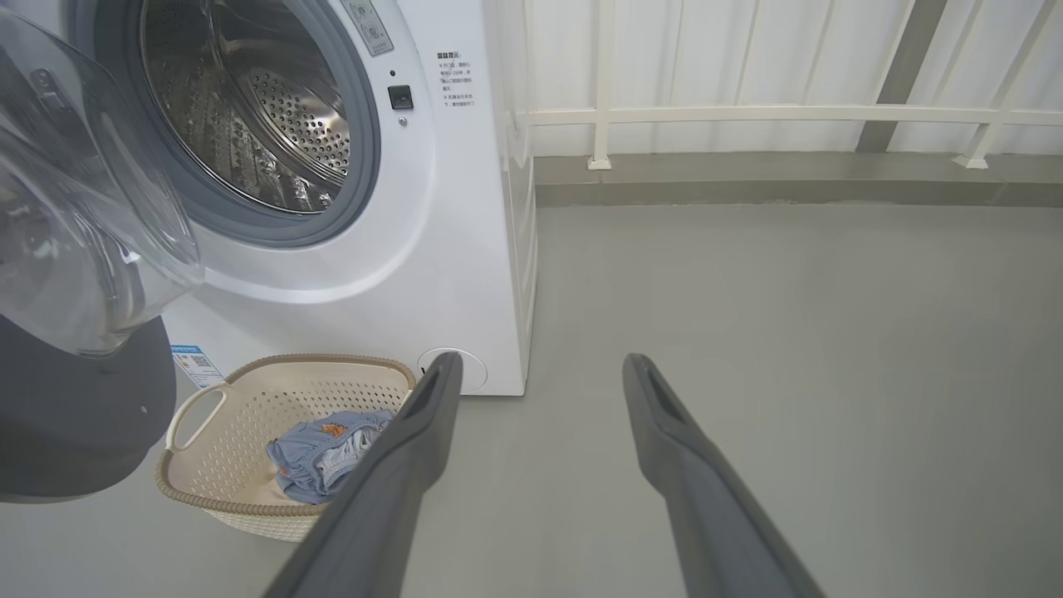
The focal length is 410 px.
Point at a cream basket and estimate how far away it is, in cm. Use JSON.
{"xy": [240, 431], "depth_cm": 55.4}
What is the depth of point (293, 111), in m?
0.63
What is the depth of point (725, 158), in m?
1.22
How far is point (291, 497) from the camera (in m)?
0.48
